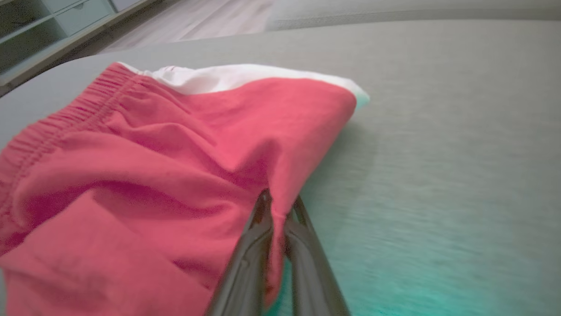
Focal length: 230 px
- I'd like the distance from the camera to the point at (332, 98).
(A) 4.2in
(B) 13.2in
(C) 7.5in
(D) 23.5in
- (A)
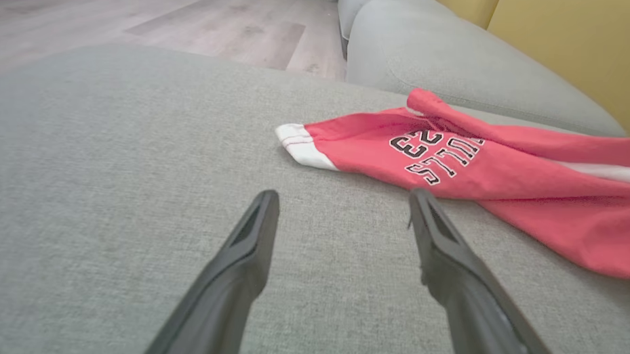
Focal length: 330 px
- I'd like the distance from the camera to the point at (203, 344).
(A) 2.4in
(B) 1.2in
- (A)
